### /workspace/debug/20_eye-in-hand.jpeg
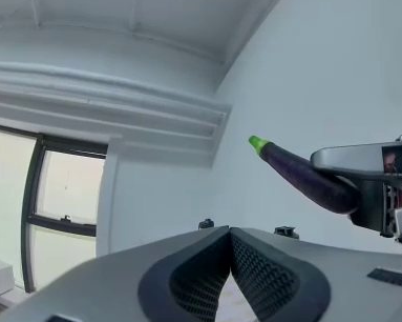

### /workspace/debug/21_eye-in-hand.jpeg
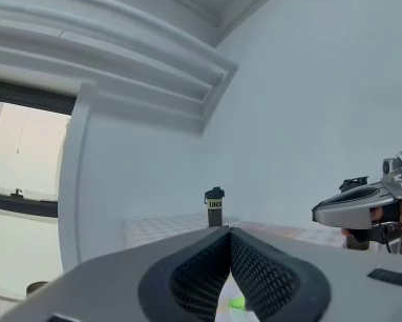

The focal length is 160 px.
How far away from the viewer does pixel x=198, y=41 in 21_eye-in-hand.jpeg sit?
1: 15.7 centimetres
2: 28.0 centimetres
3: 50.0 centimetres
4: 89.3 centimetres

4

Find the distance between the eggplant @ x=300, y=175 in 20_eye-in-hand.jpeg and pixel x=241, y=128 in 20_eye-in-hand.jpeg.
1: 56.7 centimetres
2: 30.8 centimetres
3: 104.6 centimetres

3

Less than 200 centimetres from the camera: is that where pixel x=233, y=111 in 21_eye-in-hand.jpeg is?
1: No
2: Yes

2

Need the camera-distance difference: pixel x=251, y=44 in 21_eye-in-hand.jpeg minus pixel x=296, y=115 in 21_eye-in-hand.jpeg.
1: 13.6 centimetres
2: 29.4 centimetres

2

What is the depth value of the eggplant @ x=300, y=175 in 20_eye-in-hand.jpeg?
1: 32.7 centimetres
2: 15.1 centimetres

2

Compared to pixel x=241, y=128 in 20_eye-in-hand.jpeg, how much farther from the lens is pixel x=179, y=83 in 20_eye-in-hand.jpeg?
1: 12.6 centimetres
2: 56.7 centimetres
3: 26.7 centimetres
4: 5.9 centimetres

2

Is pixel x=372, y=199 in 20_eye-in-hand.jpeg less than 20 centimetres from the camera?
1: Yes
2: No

1

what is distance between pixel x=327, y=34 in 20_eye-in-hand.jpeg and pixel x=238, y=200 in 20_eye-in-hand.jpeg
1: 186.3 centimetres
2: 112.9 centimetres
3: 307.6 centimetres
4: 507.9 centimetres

2

